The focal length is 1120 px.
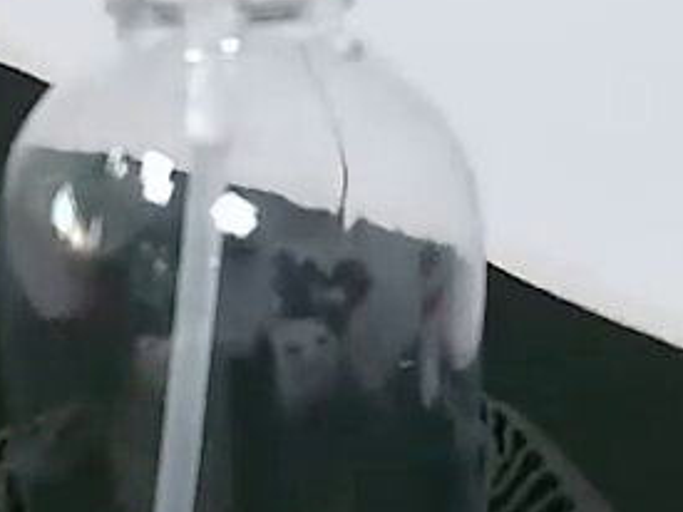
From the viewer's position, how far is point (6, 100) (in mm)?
286

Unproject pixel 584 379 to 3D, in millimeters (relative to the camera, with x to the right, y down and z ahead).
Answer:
(49, 25, 230)

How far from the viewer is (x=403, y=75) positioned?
0.910 ft

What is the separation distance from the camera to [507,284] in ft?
0.826

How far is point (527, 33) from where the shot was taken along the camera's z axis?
26.1 centimetres

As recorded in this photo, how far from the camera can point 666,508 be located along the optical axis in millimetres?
206

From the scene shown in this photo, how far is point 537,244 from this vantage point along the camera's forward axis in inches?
10.84

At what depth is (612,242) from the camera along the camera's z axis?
26.8cm

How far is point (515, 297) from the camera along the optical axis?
249mm

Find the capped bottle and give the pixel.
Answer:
(242,344)

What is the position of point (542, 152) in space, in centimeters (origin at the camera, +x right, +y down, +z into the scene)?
(4.8, -2.5, 26.9)
